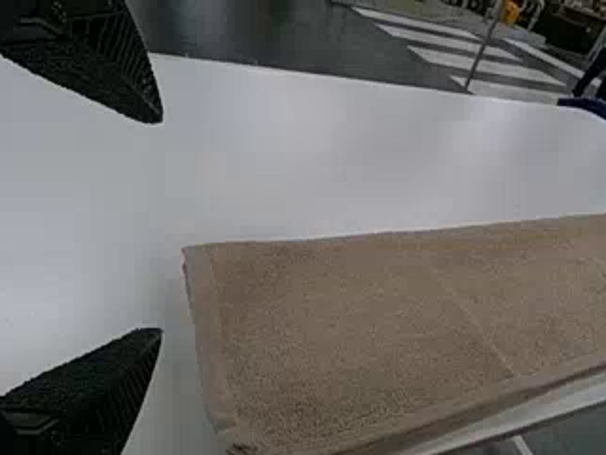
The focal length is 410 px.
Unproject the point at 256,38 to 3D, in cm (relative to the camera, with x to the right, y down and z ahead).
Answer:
(-41.7, -171.4, 373.4)

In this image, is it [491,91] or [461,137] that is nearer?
[461,137]

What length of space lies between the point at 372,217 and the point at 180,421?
257 millimetres

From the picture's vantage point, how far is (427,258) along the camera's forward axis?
349mm

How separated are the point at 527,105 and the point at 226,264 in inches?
32.60

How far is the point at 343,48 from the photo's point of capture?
163.04 inches

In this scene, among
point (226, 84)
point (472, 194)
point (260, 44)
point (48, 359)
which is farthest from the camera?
point (260, 44)

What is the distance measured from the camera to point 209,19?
3912 millimetres

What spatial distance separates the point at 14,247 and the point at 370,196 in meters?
0.311

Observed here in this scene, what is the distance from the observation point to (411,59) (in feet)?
14.328

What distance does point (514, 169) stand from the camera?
578 mm

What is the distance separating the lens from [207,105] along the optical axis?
1.708ft

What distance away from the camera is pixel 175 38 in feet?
10.792

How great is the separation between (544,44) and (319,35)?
549.6cm

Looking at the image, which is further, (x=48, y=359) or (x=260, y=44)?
(x=260, y=44)

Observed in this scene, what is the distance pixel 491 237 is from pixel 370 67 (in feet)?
12.261

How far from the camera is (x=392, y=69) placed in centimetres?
389.9

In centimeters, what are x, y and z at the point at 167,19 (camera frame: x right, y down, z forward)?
(-118.3, -182.1, 363.1)

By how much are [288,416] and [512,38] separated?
335.79 inches

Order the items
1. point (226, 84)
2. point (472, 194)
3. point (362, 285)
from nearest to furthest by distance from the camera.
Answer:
1. point (362, 285)
2. point (472, 194)
3. point (226, 84)

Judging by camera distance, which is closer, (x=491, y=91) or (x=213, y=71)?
(x=213, y=71)

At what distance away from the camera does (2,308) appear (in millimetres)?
253

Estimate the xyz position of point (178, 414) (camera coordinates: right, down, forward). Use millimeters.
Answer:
(-67, 101, 224)
